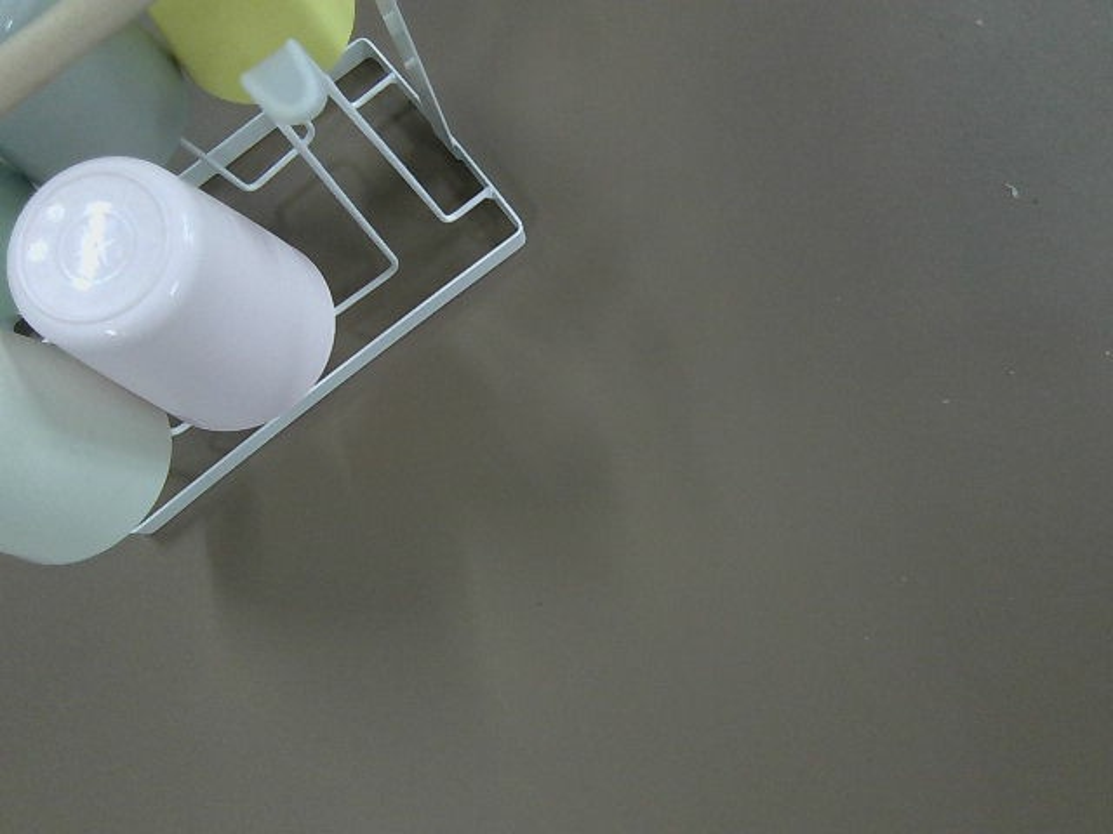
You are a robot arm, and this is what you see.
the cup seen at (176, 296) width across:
61 mm
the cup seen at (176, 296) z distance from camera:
221 mm
